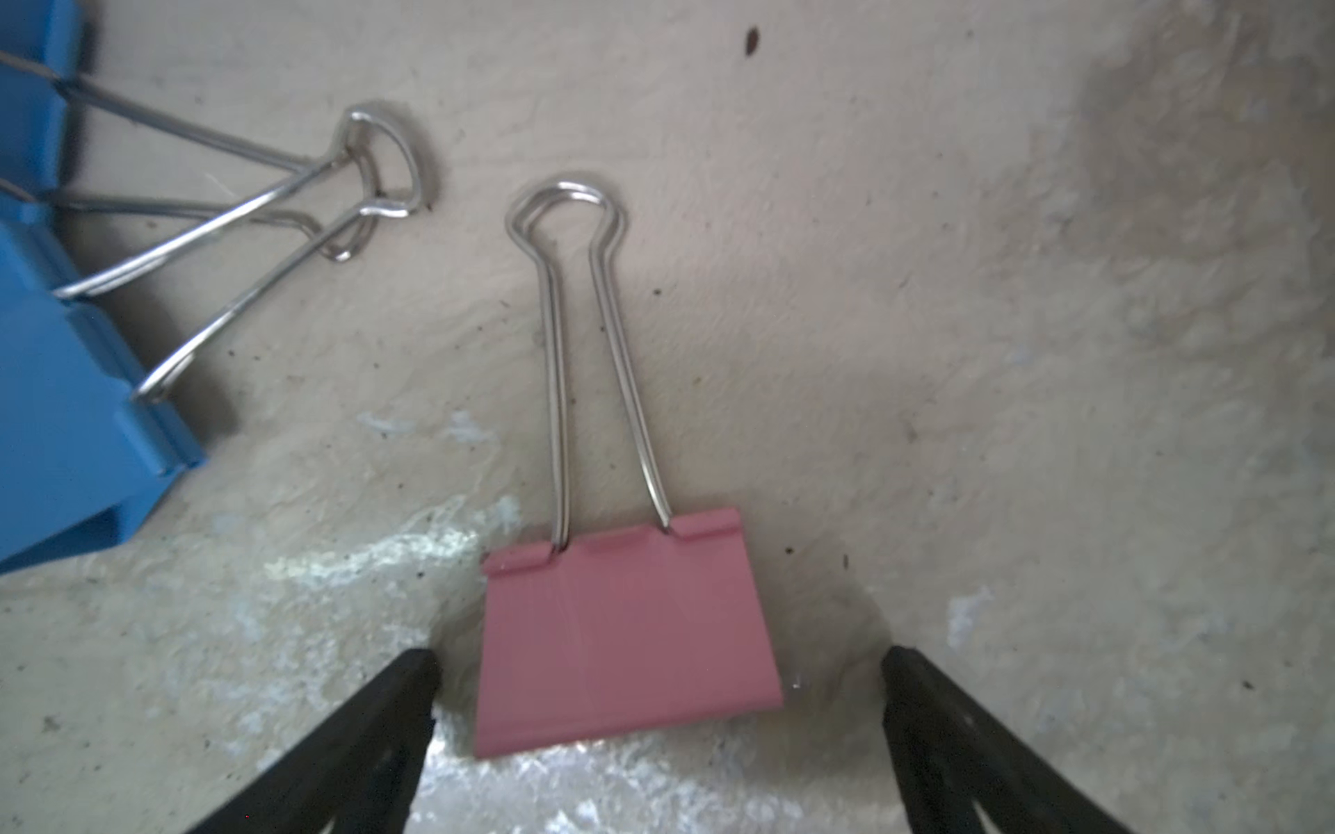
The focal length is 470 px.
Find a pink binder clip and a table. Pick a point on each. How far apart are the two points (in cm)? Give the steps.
Pink binder clip: pixel (621, 634), depth ≈ 8.5 cm
Table: pixel (1012, 362), depth ≈ 9.6 cm
Offset across the image ≈ 9.2 cm
Depth offset = 9.6 − 8.5 = 1.1 cm
Straight-line distance = √(offset across the image² + depth offset²) = √(9.2² + 1.1²) = 9.3 cm
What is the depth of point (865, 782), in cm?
9.9
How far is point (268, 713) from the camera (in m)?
0.099
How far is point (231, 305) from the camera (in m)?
0.097
